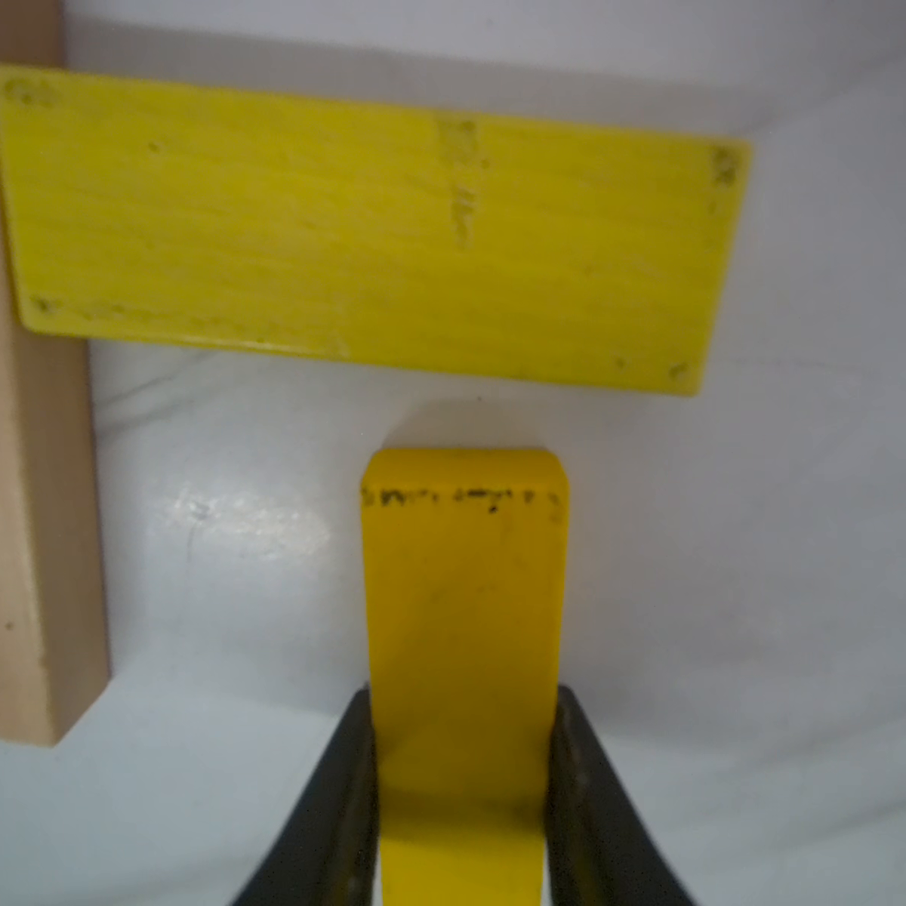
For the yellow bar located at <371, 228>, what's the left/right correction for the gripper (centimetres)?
1.1 cm to the left
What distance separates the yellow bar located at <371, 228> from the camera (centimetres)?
6.1 cm
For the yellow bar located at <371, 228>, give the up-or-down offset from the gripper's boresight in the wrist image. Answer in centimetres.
8.1 cm up
